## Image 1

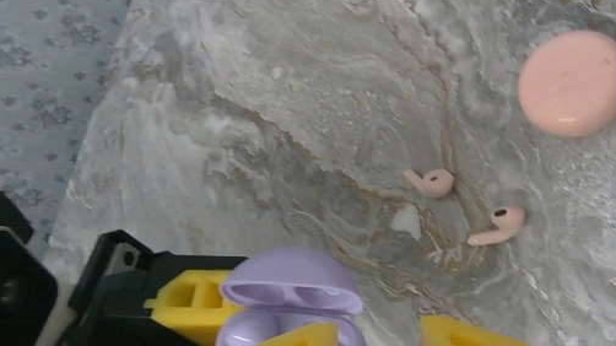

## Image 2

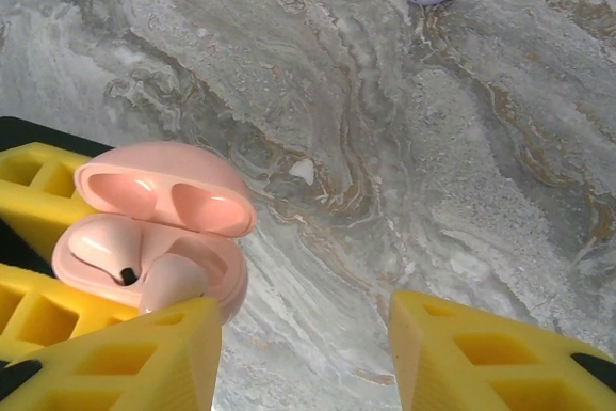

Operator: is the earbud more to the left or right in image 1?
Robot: Right.
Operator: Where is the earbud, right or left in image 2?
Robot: Left.
